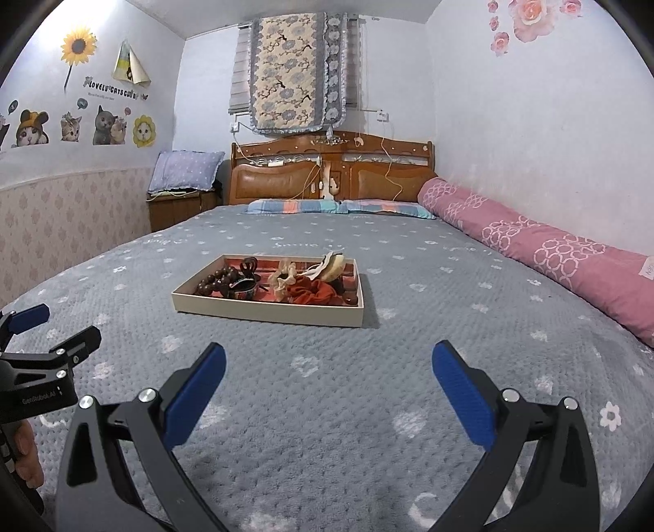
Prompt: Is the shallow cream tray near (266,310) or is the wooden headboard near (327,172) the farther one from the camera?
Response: wooden headboard

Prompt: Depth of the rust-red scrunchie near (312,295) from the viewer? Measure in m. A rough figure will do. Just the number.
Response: 0.42

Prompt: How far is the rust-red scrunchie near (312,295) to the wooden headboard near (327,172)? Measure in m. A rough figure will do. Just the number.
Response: 1.74

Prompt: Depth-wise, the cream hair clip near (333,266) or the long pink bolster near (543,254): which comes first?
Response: cream hair clip

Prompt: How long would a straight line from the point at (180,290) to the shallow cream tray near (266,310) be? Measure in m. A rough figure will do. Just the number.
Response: 0.18

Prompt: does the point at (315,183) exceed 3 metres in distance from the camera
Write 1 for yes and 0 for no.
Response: 0

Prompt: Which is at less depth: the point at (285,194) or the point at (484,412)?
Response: point at (484,412)

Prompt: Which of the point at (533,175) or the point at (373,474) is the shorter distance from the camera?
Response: point at (373,474)

